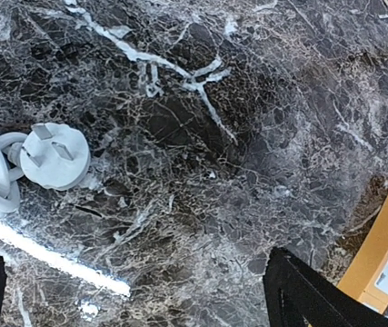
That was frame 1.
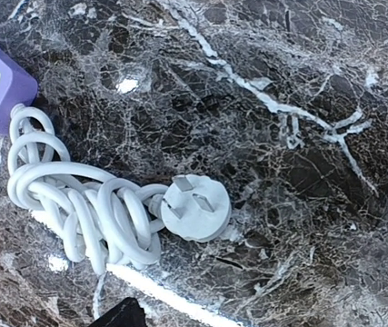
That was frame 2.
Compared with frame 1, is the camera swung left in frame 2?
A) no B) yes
B
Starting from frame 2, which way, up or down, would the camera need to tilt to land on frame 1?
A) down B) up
A
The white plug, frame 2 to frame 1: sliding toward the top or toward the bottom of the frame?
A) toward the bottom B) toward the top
B
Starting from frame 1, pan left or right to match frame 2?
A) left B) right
A
